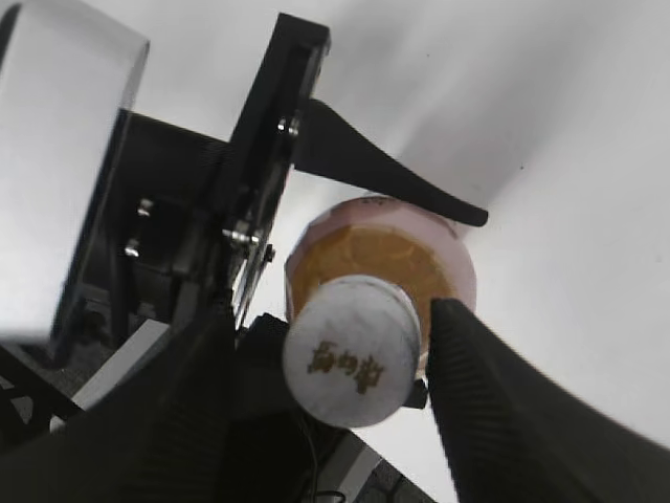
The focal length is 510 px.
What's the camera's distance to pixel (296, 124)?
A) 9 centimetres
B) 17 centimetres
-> B
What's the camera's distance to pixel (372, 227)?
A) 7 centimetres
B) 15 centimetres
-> B
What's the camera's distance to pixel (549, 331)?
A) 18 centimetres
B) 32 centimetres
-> B
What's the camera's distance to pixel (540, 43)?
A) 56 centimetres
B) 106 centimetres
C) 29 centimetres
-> C
